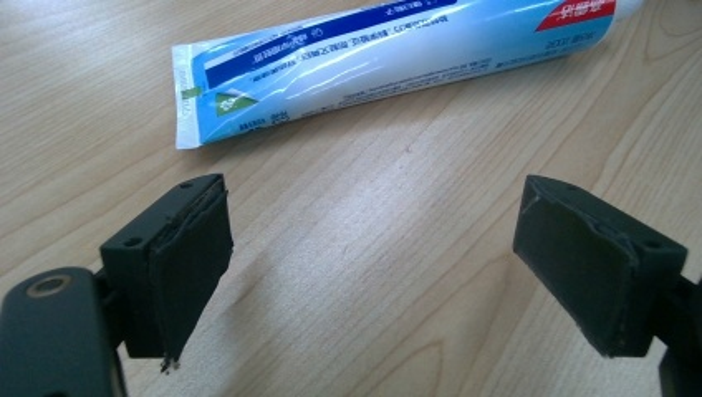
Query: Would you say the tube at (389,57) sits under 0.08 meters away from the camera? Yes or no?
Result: No
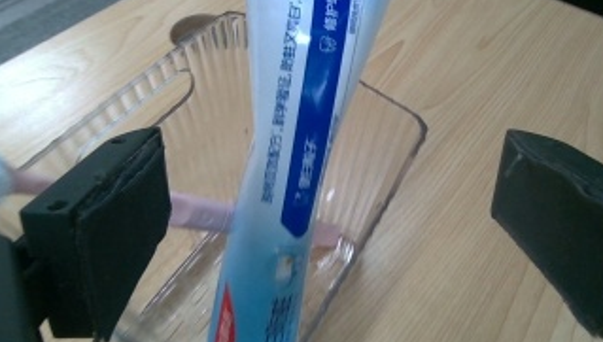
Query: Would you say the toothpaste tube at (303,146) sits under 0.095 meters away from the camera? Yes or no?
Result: No
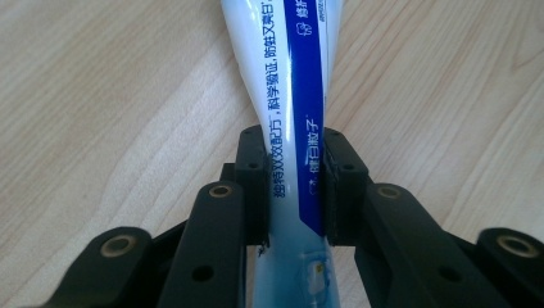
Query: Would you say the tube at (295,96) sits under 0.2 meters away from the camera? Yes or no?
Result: Yes
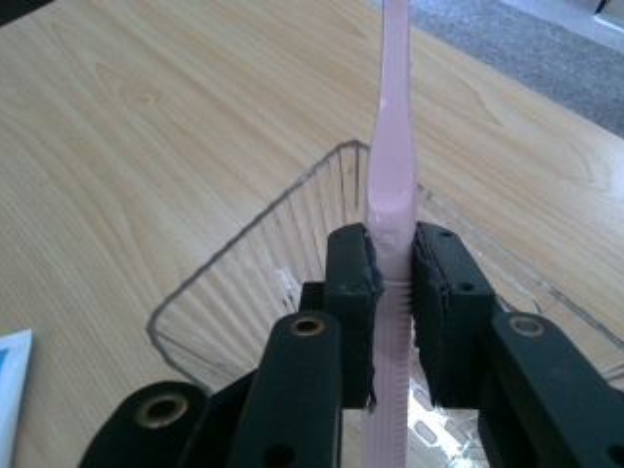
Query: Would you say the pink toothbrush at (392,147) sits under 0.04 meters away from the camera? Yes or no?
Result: No
